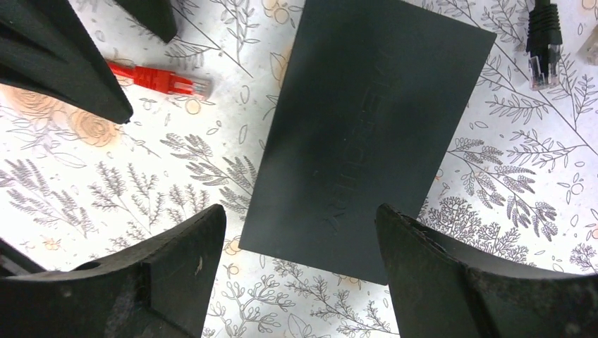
Judging by eye, the spot at 93,82 is 11.5 cm from the camera.
Going straight from the spot at 324,50 to the spot at 231,217 covers 12.4 cm.
The distance separating the spot at 166,224 and the spot at 262,134 is roughly 9.4 cm.
Measured from the camera, the spot at 324,50 is 15.7 cm away.
The picture puts the spot at 231,217 at a depth of 21.0 cm.
The camera sees the spot at 166,224 at a depth of 21.1 cm.
